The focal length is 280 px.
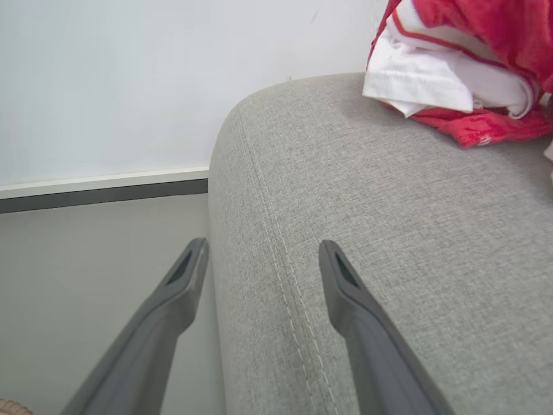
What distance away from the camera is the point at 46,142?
1.577ft

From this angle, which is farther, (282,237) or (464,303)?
(282,237)

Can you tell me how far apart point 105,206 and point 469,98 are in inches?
25.11

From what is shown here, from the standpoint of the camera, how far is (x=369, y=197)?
6.03 inches

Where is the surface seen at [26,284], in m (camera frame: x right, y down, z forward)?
(-0.420, 0.129, 0.441)

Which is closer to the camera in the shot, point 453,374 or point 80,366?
point 453,374

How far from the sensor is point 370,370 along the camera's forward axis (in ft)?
0.204

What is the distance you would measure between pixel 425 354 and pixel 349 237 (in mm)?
58

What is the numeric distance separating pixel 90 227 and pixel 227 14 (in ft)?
1.514

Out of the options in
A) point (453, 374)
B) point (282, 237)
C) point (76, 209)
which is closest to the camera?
point (453, 374)

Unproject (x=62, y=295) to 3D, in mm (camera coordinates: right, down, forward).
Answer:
(-346, 142, 431)

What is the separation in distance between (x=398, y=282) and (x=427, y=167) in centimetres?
7.7

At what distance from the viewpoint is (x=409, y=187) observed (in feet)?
0.501

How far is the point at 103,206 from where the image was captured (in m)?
0.579

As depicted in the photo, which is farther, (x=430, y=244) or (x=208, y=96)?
(x=208, y=96)

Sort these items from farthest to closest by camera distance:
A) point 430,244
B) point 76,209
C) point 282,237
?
point 76,209 > point 282,237 > point 430,244

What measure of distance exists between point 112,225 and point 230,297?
1.553ft

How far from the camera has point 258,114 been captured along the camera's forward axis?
24.8cm

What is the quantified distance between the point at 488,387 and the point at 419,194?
0.087 meters

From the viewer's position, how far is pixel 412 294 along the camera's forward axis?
0.115m

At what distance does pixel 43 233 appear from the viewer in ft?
1.704

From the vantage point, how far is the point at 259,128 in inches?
9.11

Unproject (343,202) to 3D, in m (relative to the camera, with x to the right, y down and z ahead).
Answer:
(0.037, -0.003, 0.156)
